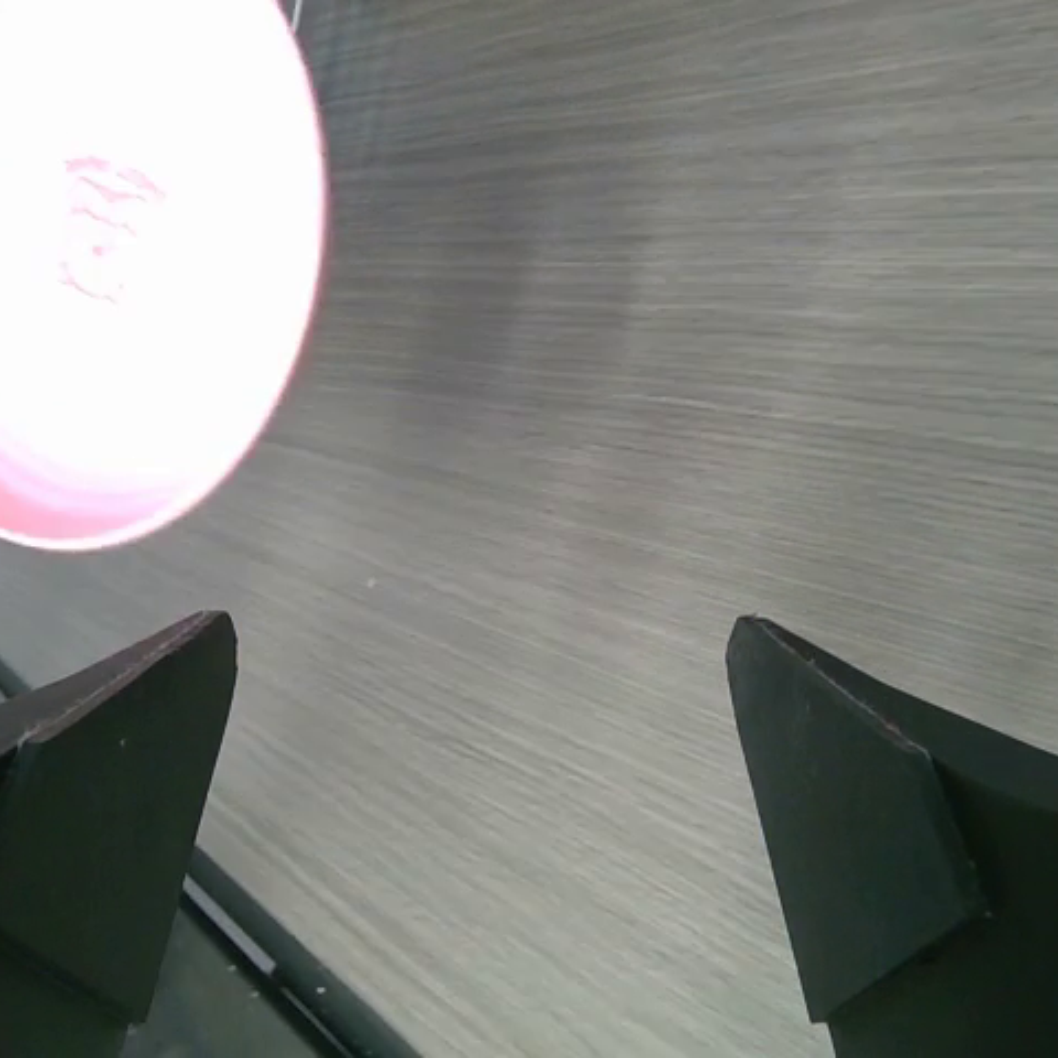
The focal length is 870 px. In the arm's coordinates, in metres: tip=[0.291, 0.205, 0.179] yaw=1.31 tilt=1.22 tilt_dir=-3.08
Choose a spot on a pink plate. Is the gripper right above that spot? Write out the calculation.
Pink plate: pixel (76, 340)
Where the gripper would land: (818, 678)
Gap right in the image ≈ -0.183 m
Gap up in the image ≈ 0.109 m
Image right, in the arm's axes = (cos(yaw), sin(yaw)) = (cos(1.31), sin(1.31)) = (0.258, 0.966)
Image up, in the arm's axes = (-sin(yaw), cos(yaw)) = (-0.966, 0.258)
Move = gap right × image right + gap up × image up = -0.183 × (0.258, 0.966) + 0.109 × (-0.966, 0.258) = (-0.153, -0.149) m
Target = tip + move = (0.291, 0.205) + (-0.153, -0.149) = (0.138, 0.056) m
Length of the move = √((-0.153)² + (-0.149)²) = 0.214 m
Lined up (within 0.02 m)? 0.214 ≥ 0.02, so no
